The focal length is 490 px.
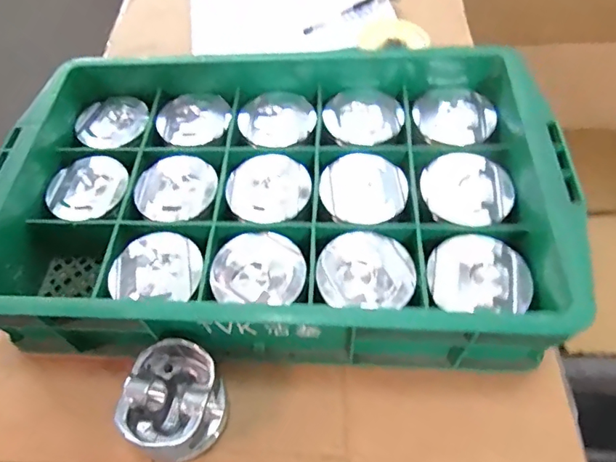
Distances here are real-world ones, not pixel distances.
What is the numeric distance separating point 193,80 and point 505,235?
371 mm

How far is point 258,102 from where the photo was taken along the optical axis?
549 mm

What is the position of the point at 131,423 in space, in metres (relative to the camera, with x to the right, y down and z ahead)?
(-0.140, 0.152, 0.376)

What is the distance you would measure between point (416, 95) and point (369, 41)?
0.144 meters

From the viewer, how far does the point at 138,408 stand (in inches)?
14.87

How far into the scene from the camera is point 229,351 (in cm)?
42.4

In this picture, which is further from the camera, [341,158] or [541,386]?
[341,158]

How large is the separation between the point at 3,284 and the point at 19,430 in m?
0.132

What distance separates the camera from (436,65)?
21.28 inches

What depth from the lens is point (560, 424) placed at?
0.396 m

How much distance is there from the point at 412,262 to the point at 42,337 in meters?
0.356

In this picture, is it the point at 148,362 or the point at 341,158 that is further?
the point at 341,158

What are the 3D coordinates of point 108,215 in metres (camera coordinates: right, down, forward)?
(-0.199, -0.016, 0.475)

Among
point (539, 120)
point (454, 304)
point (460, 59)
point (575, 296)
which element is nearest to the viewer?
point (575, 296)

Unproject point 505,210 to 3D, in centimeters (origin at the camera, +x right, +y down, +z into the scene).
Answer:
(17.7, -1.8, 45.0)

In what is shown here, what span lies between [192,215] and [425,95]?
279 millimetres

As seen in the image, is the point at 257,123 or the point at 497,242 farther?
the point at 257,123

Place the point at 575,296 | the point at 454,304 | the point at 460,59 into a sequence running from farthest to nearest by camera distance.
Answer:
the point at 460,59
the point at 454,304
the point at 575,296

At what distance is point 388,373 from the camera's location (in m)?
0.424

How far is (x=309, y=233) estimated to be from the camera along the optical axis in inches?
17.42

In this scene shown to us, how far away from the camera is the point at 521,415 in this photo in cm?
40.1

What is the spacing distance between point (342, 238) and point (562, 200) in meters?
0.180

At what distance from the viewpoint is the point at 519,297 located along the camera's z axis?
399 mm
